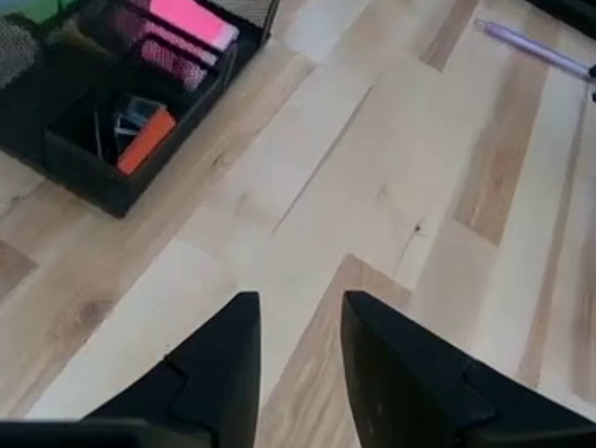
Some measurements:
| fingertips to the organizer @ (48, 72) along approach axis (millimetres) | 182 |
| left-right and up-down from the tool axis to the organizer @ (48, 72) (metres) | left by 0.112; up by 0.032 |
